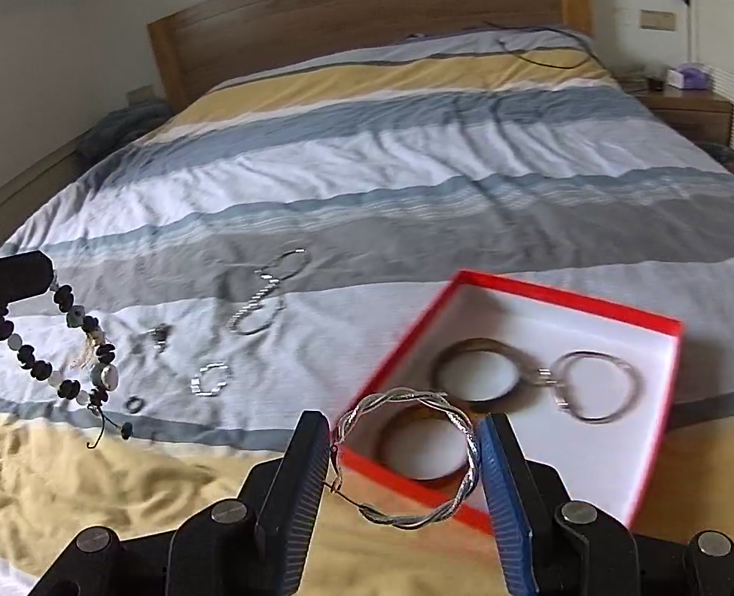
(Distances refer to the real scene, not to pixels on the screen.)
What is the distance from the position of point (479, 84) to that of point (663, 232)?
970 mm

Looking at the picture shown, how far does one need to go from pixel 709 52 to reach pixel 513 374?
1883 mm

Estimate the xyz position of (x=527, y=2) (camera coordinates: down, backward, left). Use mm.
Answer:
(-1143, -1446, -591)

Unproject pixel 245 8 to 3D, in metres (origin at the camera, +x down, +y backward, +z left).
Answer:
(-1.199, -1.617, 0.526)

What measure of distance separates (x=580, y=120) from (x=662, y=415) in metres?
0.817

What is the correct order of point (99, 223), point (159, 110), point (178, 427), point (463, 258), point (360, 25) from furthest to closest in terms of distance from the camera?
point (159, 110) > point (360, 25) > point (99, 223) > point (463, 258) > point (178, 427)

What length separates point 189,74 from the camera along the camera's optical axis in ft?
5.947

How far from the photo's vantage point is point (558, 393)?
0.331 metres

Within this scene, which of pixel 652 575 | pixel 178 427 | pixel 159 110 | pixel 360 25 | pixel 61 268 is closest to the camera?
pixel 652 575

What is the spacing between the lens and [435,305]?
0.395 meters

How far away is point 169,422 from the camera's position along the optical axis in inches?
15.48

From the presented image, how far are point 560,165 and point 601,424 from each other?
19.64 inches

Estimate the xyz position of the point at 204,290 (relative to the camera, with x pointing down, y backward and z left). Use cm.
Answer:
(-1.0, -56.0, 20.5)

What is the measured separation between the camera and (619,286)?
40.1 centimetres

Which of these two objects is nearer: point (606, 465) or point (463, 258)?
point (606, 465)

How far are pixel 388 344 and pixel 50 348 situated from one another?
478 millimetres

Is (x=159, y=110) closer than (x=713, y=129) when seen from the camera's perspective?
No

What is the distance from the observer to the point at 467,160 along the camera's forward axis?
0.745 meters

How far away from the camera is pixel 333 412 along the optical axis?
0.368m

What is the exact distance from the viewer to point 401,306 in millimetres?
455

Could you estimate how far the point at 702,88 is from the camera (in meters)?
1.333

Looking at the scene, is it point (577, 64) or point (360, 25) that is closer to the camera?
point (577, 64)

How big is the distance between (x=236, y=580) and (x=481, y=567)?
22.9 centimetres
